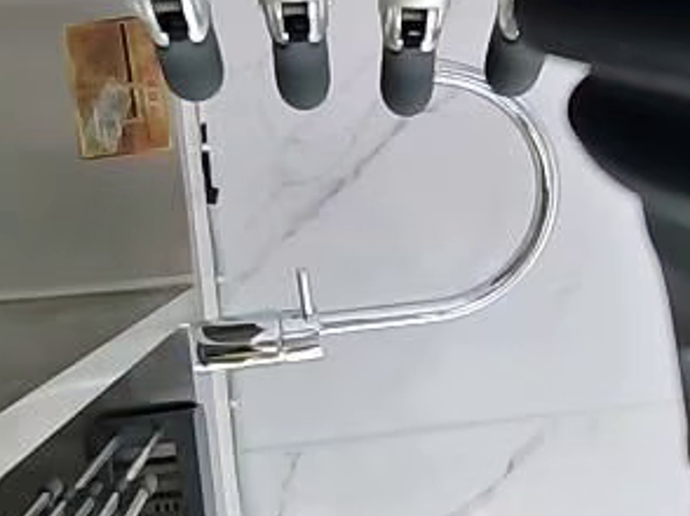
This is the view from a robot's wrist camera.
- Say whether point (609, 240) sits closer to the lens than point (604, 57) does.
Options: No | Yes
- No
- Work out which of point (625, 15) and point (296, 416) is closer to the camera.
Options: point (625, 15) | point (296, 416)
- point (625, 15)
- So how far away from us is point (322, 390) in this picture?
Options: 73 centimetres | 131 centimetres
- 73 centimetres
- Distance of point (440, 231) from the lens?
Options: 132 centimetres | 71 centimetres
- 71 centimetres
